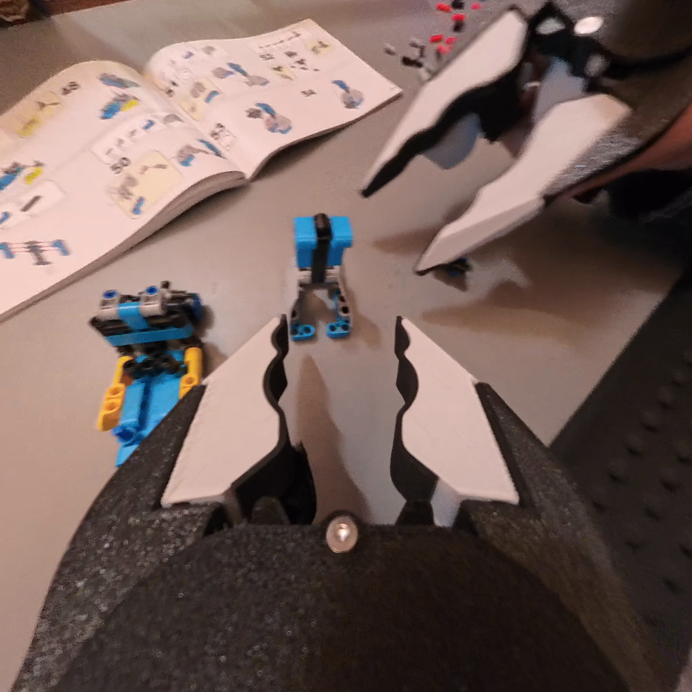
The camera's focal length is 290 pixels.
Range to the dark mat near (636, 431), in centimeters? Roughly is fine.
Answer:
18 cm
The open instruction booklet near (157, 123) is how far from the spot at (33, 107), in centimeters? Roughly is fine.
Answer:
8 cm
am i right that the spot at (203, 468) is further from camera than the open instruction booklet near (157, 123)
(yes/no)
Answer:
No
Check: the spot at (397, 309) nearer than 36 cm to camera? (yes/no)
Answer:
Yes
